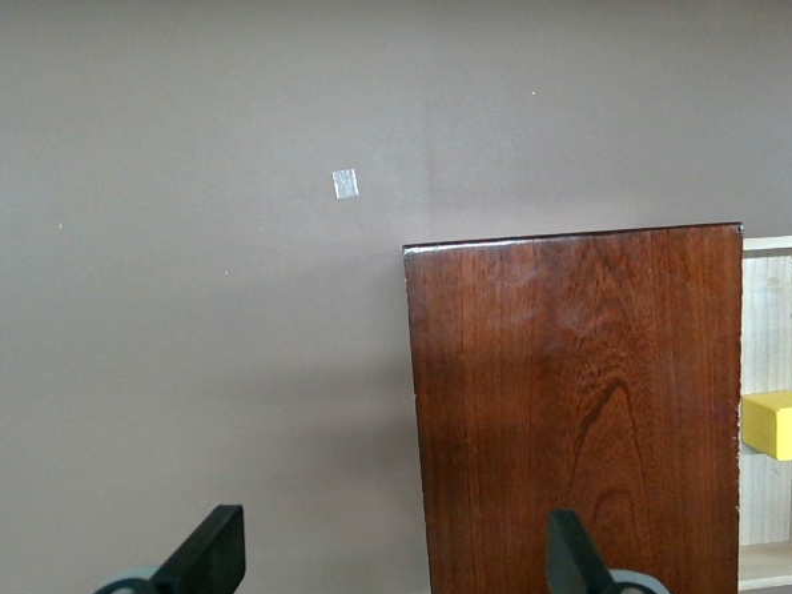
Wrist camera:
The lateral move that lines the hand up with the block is 32 centimeters to the right.
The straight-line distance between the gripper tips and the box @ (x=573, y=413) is 26 centimeters.
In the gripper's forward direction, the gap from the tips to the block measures 29 centimeters.
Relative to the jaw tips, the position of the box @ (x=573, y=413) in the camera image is higher.
